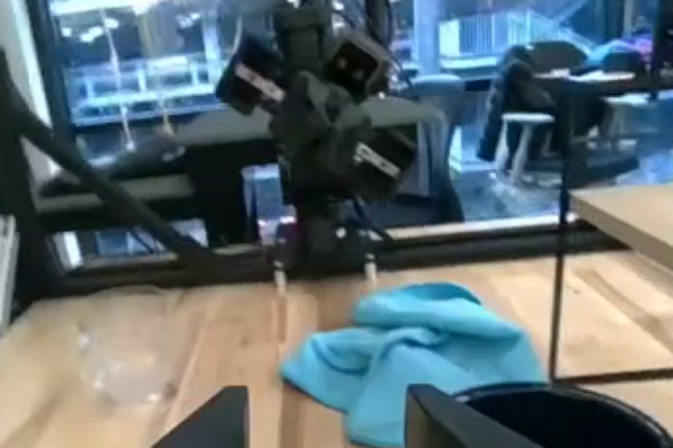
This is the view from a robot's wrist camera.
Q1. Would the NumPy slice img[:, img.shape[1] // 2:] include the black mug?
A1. Yes

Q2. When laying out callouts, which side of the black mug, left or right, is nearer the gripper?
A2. Left

